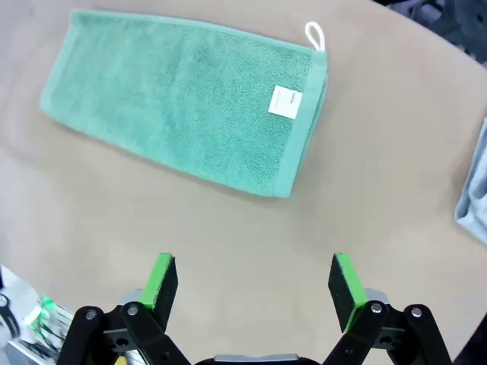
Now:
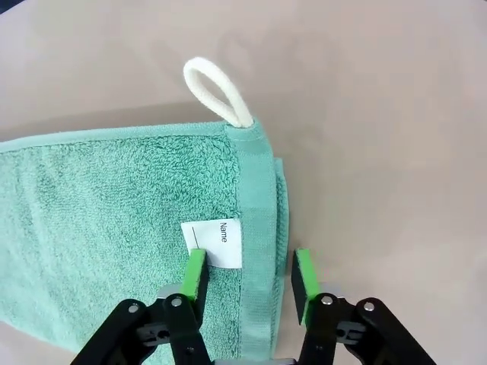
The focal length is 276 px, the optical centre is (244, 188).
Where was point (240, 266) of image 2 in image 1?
[294, 118]
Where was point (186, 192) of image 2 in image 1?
[281, 74]
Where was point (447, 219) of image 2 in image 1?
[400, 140]
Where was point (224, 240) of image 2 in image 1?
[291, 102]
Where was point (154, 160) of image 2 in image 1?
[272, 56]
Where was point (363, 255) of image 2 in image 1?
[352, 139]
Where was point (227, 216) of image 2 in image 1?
[297, 90]
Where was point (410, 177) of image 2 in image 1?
[382, 108]
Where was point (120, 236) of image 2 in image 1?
[239, 85]
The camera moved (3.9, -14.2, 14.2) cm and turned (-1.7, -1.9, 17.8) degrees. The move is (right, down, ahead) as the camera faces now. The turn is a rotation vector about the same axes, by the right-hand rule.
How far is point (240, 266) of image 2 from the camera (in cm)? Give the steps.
In image 1: (294, 118)
Lens distortion: small
Without the rotation = (294, 118) rotated by (1.7, 1.9, -17.8) degrees = (278, 95)
Shift in y = 95 - 266 = -171 px
Pixels from centre = 95 - 188 = -93 px
Depth = (focal length * move down - pixels from centre * move ahead) / shift = (276 * (-14.2) - (-93) * 14.2) / (-171) = (-3919.2 - (-1320.6)) / (-171) = -2598.6 / (-171) = 15.2 cm
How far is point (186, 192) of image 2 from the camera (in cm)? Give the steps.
In image 1: (281, 74)
Lens distortion: too large to triangulate
Depth by eye: about 13.9 cm
